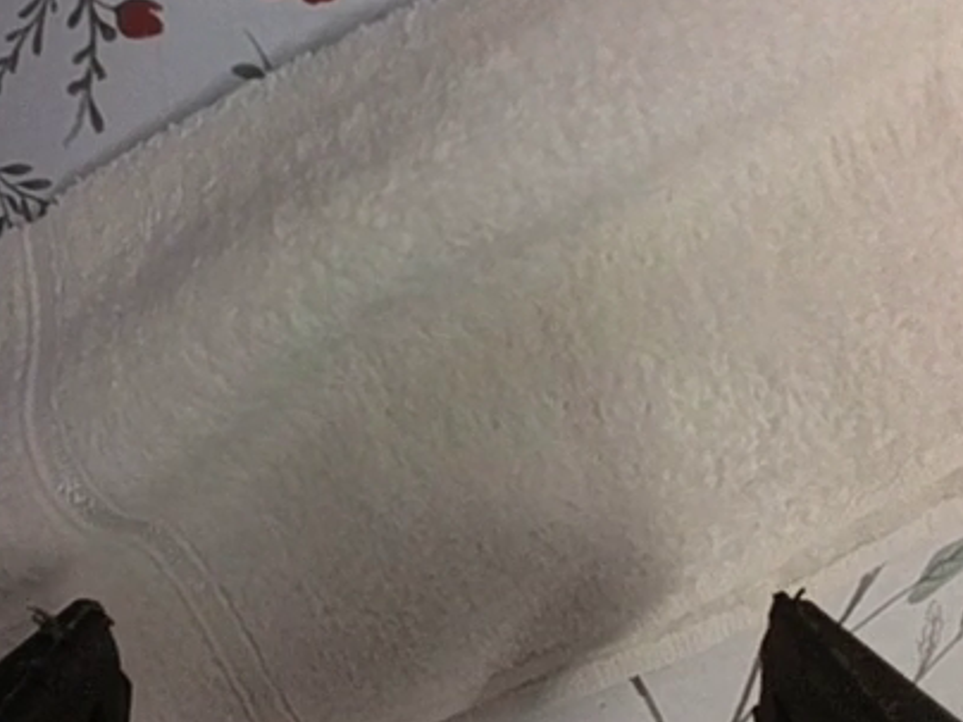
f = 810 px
left/right + up/down from the gripper axis to the cream terry towel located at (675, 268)

right: 3.8 centimeters, then up: 2.9 centimeters

how much further does the gripper need to advance to be level with the cream terry towel

5.1 centimeters

